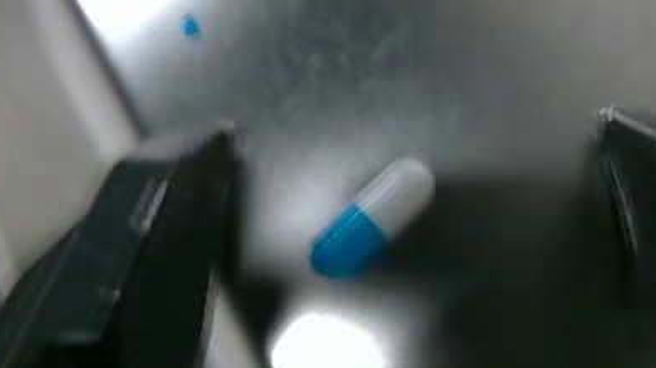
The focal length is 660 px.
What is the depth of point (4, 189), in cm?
9.9
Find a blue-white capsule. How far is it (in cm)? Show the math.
Pixel: (372, 217)
Opposite edges: (319, 273), (426, 166)
Apparent size = √((426 - 319)² + (273 - 166)²) = 151 px
Physical size ≈ 2.3 cm
Depth = focal length × physical size / apparent size = 660 × 2.3 / 151 = 10.1 cm
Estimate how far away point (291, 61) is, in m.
0.110
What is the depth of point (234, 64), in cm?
11.0
